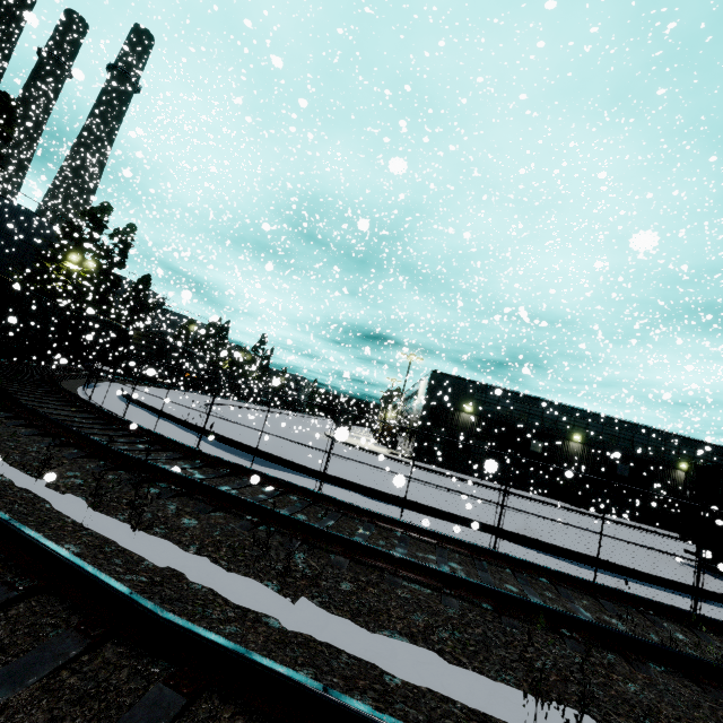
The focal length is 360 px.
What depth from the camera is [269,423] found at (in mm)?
32812

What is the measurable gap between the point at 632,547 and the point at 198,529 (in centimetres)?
1611

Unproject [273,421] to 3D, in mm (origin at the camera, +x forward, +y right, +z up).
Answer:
(36094, -8741, -6034)

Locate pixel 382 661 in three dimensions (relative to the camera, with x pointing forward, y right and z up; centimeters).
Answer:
(308, 18, -256)

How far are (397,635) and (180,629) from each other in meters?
2.17

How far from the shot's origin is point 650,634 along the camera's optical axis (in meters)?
5.12

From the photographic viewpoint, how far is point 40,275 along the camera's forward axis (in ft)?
108

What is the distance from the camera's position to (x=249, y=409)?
46500 millimetres

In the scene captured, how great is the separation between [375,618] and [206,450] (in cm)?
843

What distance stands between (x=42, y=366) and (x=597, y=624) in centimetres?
2894

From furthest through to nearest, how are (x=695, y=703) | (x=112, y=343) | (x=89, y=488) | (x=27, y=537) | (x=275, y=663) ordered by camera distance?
(x=112, y=343)
(x=89, y=488)
(x=695, y=703)
(x=27, y=537)
(x=275, y=663)

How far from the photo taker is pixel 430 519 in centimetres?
957

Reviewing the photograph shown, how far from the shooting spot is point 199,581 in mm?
3547

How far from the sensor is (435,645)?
3512 mm

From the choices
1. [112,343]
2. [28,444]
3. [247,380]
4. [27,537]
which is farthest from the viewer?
[247,380]

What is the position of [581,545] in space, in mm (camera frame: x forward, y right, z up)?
(10977, 6672, -5574)

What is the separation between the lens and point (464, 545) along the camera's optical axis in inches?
258

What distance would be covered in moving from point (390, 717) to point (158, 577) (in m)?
2.43

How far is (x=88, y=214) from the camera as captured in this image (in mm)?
34750

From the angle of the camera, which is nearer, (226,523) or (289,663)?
(289,663)

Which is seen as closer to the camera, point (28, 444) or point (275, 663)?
point (275, 663)

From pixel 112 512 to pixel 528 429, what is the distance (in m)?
31.9

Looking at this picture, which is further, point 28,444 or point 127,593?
point 28,444
